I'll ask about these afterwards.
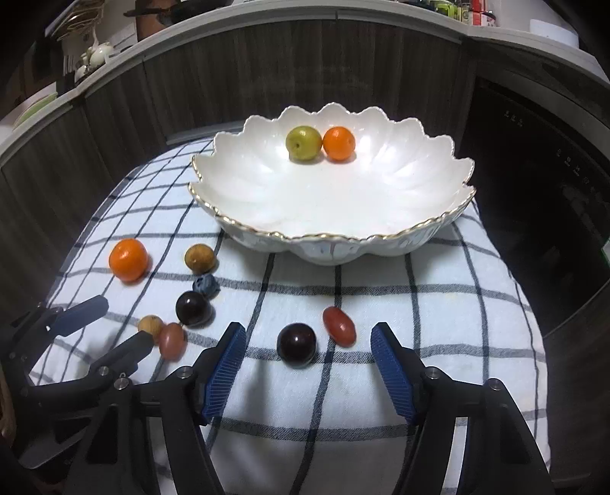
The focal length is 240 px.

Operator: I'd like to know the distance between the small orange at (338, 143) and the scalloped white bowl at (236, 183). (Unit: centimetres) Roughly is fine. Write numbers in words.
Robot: thirteen centimetres
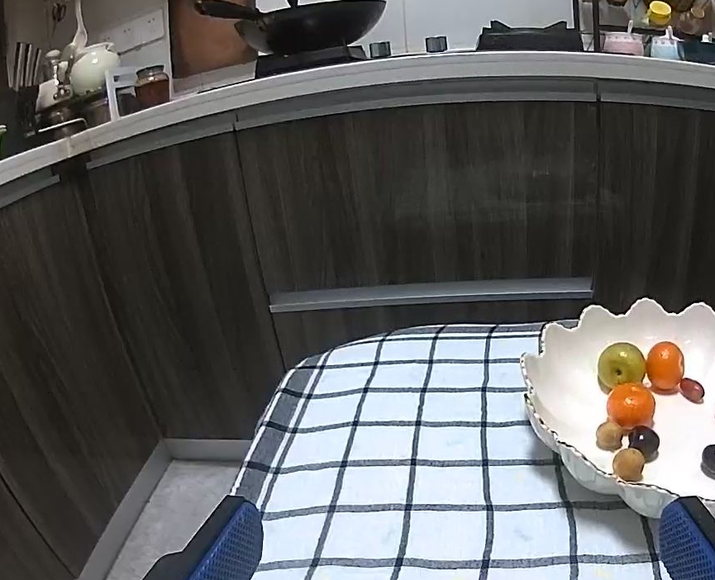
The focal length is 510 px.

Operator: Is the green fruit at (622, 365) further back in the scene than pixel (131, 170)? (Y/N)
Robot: N
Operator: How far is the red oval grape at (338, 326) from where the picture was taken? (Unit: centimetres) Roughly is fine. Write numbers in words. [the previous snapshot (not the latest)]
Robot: fifteen centimetres
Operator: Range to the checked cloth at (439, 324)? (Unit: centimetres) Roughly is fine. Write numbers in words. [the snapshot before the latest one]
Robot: fifteen centimetres
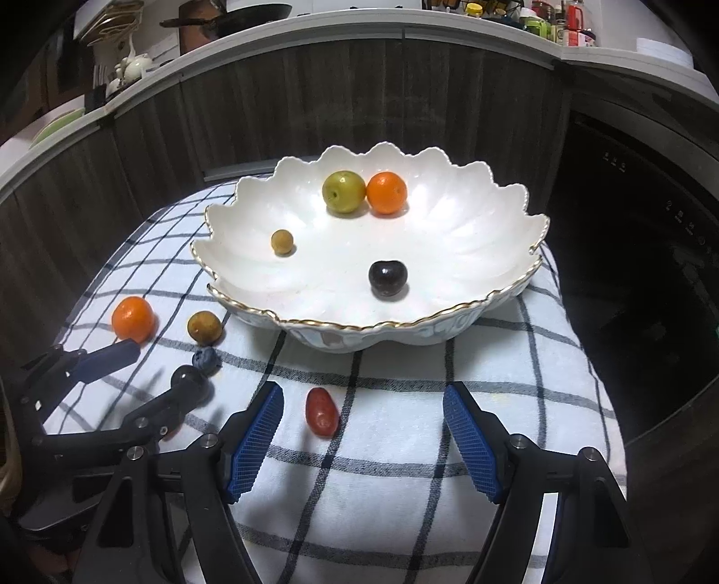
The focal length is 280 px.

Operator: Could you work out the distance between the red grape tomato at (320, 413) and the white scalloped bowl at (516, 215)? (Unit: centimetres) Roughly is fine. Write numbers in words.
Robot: twenty-one centimetres
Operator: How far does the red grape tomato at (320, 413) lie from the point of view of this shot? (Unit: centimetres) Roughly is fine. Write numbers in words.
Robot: fourteen centimetres
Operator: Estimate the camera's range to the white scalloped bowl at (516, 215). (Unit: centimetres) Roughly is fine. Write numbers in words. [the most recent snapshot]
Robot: twenty centimetres
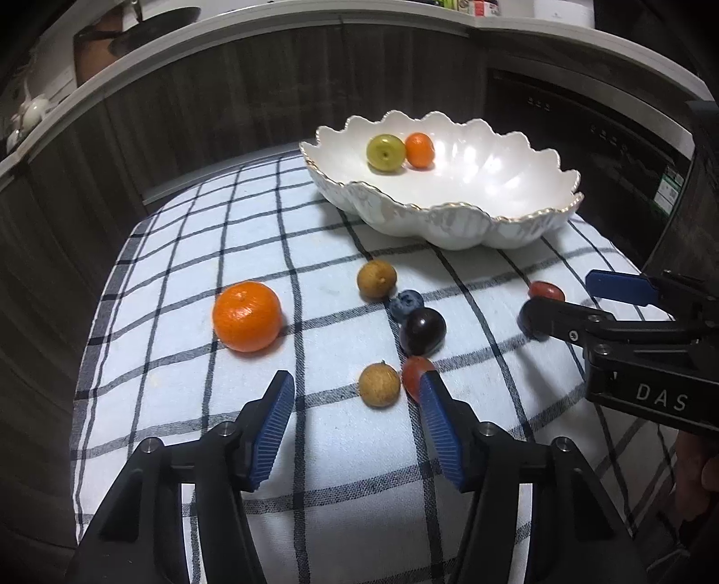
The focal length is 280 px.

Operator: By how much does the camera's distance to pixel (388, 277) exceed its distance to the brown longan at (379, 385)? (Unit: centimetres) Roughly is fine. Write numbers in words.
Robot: five centimetres
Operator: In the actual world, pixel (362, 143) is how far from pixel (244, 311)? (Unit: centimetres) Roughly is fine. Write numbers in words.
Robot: twenty-seven centimetres
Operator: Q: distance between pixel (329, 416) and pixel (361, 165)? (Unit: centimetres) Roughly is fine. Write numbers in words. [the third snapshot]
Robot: twenty-eight centimetres
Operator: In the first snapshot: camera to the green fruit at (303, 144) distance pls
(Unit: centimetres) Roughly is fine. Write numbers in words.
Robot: twenty-seven centimetres
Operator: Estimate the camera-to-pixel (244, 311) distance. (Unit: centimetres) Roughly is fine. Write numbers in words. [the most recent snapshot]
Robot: fifteen centimetres
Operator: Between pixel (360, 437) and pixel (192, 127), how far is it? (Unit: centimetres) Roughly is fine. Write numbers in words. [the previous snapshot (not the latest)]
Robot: eighty-five centimetres
